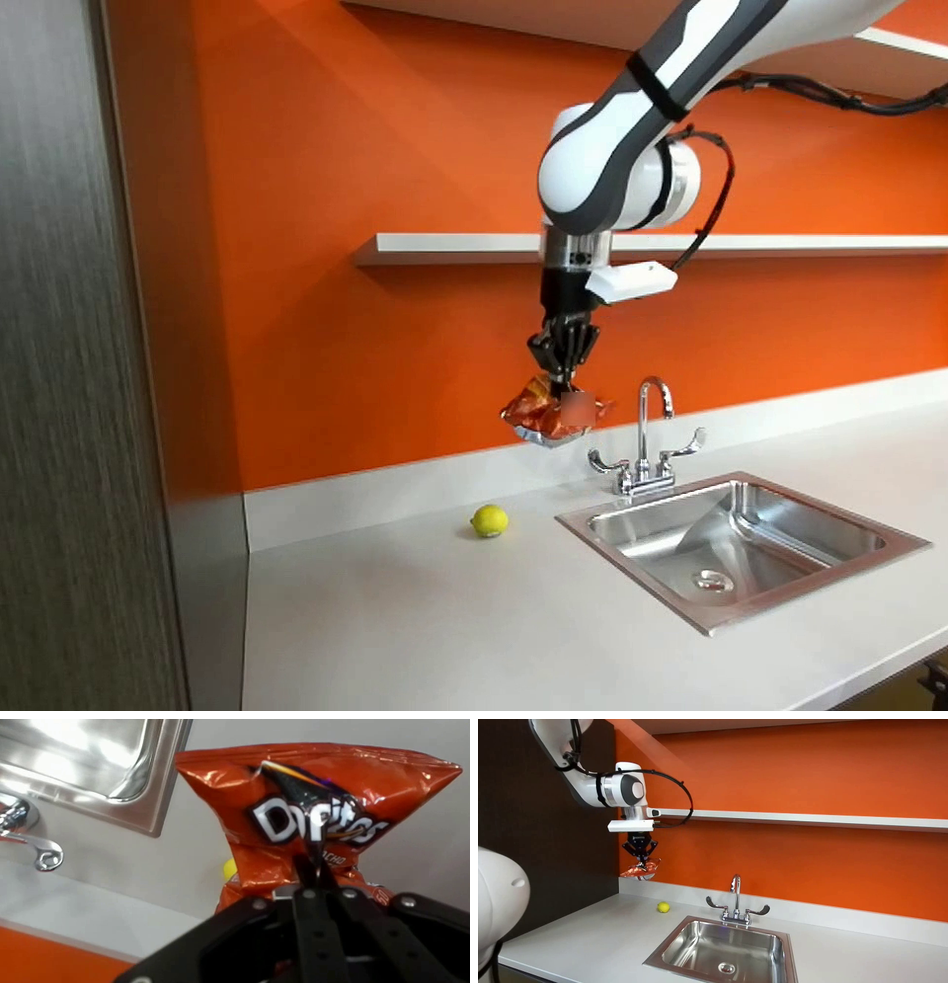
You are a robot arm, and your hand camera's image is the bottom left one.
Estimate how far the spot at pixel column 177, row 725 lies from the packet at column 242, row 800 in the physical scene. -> The straight-line distance between the packet at column 242, row 800 and the spot at pixel column 177, row 725 is 31.4 cm.
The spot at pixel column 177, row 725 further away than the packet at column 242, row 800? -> Yes.
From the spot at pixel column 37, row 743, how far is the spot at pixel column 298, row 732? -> The Euclidean distance from the spot at pixel column 37, row 743 to the spot at pixel column 298, row 732 measures 32.9 cm.
